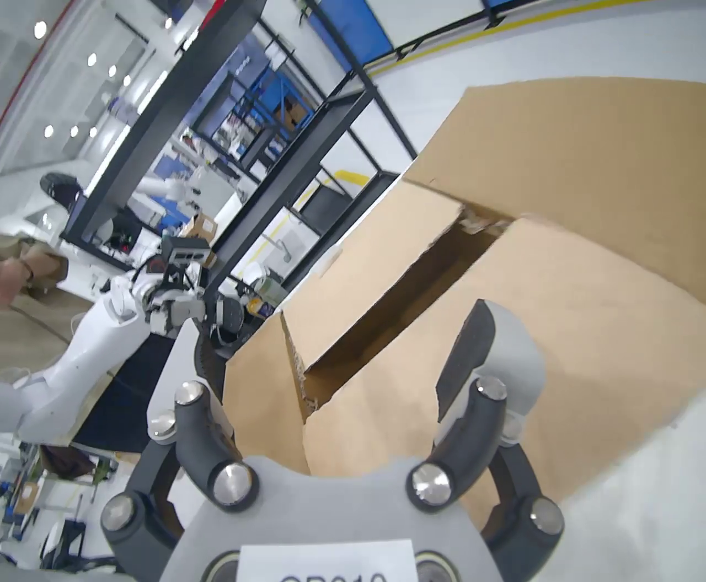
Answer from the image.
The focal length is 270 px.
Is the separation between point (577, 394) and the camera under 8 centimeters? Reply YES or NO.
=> NO
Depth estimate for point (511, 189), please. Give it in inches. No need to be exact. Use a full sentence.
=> Point (511, 189) has a depth from the camera of 8 inches.
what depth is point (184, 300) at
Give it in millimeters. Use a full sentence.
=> Seen from the camera, point (184, 300) lies at a depth of 411 millimeters.
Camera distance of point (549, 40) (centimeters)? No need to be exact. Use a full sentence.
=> Relative to the camera, point (549, 40) sits at a depth of 148 centimeters.
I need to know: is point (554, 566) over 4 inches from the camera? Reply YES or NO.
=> YES
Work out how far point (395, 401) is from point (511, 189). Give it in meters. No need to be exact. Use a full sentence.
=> The distance from point (395, 401) to point (511, 189) is 0.18 meters.
